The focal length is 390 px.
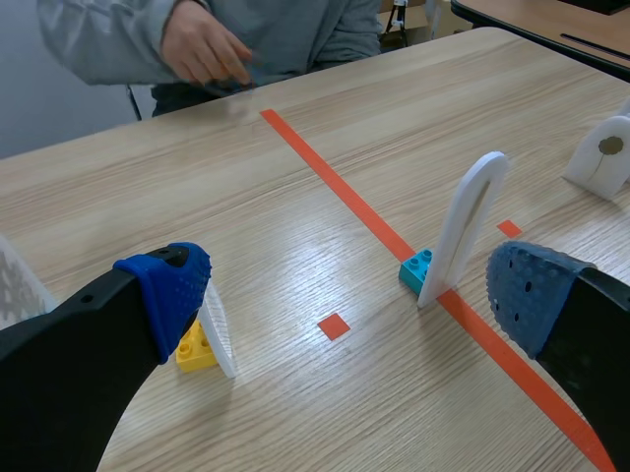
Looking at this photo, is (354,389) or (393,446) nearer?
(393,446)

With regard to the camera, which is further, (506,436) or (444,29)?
(444,29)

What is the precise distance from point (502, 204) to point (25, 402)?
0.442 meters

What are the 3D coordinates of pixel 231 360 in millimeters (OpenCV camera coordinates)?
(-63, 85, 284)

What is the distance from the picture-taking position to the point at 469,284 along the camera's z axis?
0.351 m

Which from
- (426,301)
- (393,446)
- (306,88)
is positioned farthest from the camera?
(306,88)

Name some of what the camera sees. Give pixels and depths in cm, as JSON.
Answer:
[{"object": "small blue brick", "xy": [415, 270], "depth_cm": 33.5}]

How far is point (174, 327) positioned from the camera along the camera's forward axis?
0.333 ft

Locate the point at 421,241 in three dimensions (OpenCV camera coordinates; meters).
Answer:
(0.102, -0.003, 0.383)

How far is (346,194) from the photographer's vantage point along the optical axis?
0.425 meters

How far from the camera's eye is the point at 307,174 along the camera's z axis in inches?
17.53

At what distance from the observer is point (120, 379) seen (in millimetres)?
84

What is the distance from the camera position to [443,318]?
1.075ft

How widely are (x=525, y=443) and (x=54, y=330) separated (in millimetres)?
298

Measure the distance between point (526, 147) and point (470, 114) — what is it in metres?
0.090

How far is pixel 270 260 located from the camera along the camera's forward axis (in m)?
0.364

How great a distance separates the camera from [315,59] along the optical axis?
2.234ft

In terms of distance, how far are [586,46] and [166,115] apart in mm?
721
